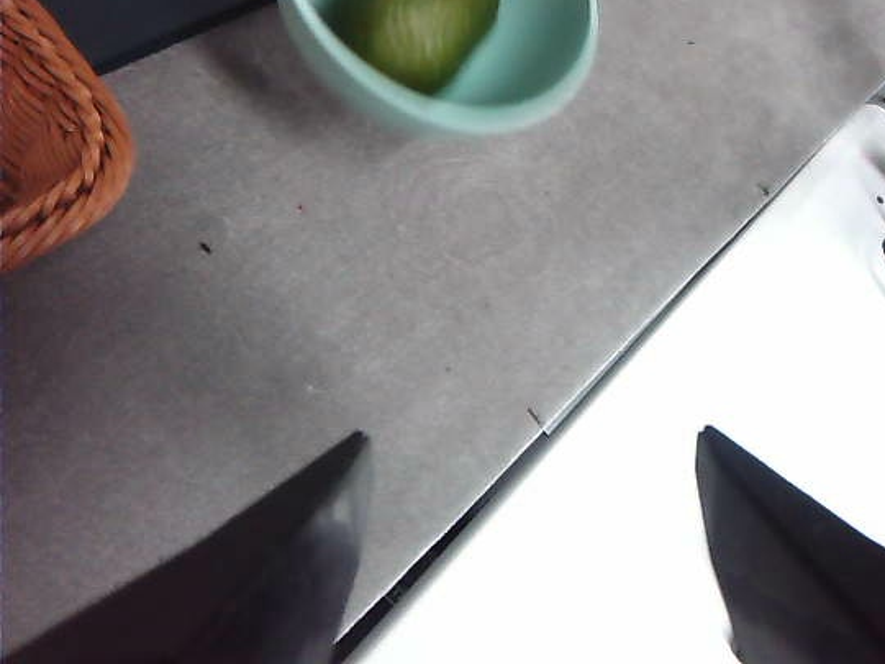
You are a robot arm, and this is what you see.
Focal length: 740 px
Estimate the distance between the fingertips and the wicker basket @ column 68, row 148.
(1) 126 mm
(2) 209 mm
2

